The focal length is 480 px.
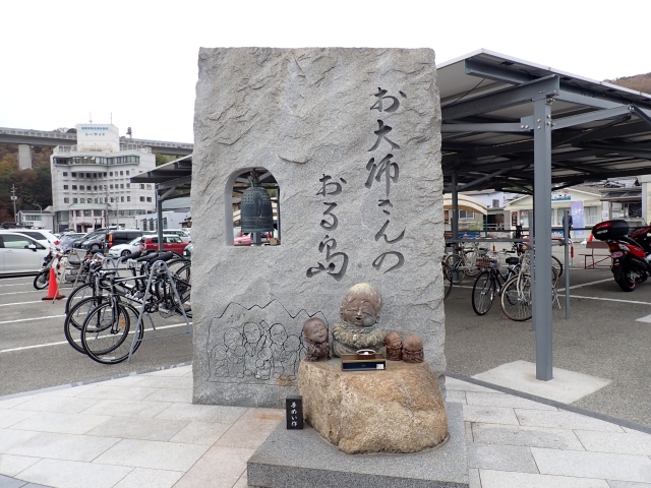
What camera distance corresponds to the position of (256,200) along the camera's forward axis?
450 cm

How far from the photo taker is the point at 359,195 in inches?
157

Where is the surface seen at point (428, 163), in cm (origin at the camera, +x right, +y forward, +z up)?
(84, 389, 66)

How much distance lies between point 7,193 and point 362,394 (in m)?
74.7

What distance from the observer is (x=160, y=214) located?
12.2 meters

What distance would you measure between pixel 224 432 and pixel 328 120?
2.62m

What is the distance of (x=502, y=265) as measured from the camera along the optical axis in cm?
1238

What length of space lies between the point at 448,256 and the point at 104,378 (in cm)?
804

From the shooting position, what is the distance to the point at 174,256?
25.5 feet

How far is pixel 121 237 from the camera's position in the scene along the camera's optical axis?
2275 cm

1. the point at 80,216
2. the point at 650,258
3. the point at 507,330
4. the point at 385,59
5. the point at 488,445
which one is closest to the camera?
the point at 488,445

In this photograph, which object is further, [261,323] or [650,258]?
[650,258]

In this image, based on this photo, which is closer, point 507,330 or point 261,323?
point 261,323

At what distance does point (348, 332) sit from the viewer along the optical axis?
3.35 metres

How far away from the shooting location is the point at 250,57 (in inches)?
161

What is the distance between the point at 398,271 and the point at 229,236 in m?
1.54

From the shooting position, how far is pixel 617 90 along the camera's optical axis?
5.88m

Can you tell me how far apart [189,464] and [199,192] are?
2200 millimetres

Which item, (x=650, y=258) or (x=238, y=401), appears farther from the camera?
(x=650, y=258)

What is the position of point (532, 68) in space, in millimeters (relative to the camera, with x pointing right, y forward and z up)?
(2026, 4668, 1718)

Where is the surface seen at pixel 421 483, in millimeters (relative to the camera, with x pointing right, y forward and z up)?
(516, 2561, -1286)

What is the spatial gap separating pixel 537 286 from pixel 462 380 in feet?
3.96

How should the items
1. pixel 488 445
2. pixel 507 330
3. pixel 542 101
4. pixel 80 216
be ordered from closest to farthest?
pixel 488 445 < pixel 542 101 < pixel 507 330 < pixel 80 216
